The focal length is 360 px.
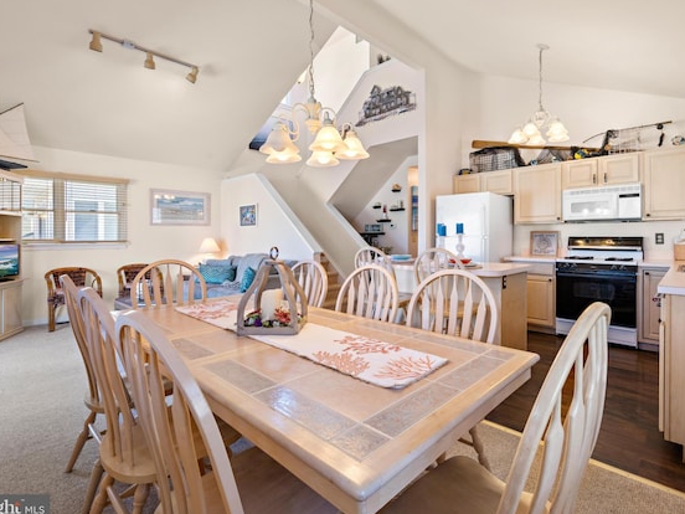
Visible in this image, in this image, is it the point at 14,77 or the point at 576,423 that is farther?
the point at 14,77

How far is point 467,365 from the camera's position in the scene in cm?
115

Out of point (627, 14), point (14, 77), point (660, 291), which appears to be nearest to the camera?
point (660, 291)

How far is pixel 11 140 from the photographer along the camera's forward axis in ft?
13.9

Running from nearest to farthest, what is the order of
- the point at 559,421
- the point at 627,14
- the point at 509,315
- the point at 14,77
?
1. the point at 559,421
2. the point at 627,14
3. the point at 509,315
4. the point at 14,77

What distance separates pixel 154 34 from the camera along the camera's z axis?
13.8ft

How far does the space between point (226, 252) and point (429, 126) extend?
418 cm

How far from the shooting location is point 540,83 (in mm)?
4421

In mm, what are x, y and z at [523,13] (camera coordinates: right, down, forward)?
(1445, -1945, 2833)

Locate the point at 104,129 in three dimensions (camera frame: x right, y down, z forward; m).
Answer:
(-3.25, -1.75, 5.18)

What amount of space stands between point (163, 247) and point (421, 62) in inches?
189

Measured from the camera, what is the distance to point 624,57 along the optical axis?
2989mm

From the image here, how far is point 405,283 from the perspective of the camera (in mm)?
4030

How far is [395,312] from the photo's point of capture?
6.05ft

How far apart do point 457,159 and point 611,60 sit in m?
2.13

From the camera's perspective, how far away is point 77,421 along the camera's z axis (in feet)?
7.81

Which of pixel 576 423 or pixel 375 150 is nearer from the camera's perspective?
pixel 576 423

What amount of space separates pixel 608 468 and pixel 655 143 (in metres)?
3.59

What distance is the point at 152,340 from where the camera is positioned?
28.4 inches

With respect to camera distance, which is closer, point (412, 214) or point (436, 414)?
point (436, 414)

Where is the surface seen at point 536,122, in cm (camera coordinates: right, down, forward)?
(196, -136, 357)

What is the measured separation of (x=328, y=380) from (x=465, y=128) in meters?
5.01

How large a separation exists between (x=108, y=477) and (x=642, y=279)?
4354mm
